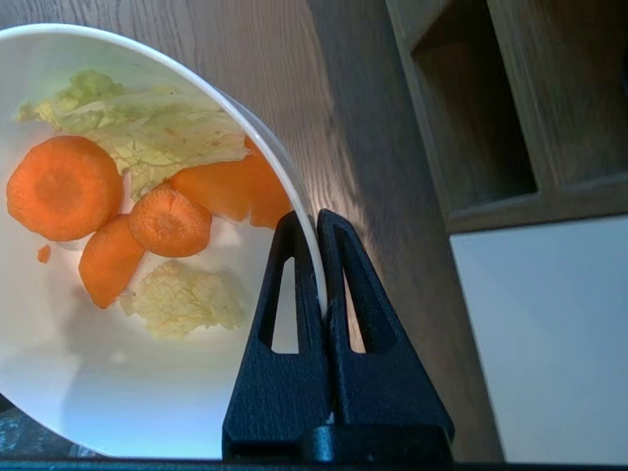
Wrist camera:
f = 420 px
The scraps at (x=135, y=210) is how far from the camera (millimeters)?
149 millimeters
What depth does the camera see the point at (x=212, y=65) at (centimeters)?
55.5 centimeters
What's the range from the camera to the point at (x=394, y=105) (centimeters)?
58.6 centimeters
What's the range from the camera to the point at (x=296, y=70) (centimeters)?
57.1 centimeters
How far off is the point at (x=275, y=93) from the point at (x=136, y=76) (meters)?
0.477 meters
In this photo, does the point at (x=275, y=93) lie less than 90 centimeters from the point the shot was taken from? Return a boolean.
true
